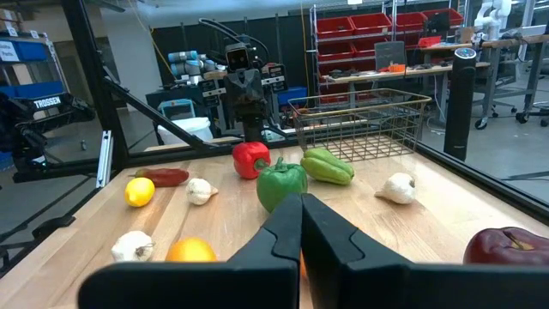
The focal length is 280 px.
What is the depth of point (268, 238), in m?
0.068
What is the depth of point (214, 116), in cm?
308.0
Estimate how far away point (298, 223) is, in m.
0.078
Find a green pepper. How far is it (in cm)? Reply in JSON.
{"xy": [283, 178], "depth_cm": 40.6}
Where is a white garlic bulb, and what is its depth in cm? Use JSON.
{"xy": [397, 191], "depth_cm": 42.3}
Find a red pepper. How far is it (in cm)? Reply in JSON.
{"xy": [250, 153], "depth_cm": 56.7}
